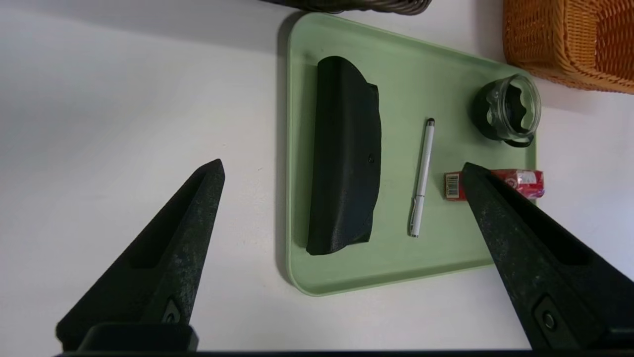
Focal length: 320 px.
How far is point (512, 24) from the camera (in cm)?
42.7
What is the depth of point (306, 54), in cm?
30.7
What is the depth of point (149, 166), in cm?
24.8
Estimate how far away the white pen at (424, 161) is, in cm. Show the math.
True size ≈ 13.8 cm
Edges: (413, 236), (431, 118)
Size in the image = √((431 − 413)² + (236 − 118)²) = 119 px
Distance = focal length × true size / size in the image = 320 × 13.8 / 119 = 37.1 cm
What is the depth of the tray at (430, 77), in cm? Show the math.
True size ≈ 27.2 cm
Edges: (409, 279), (412, 39)
Size in the image = √((412 − 409)² + (279 − 39)²) = 240 px
Distance = focal length × true size / size in the image = 320 × 27.2 / 240 = 36.3 cm
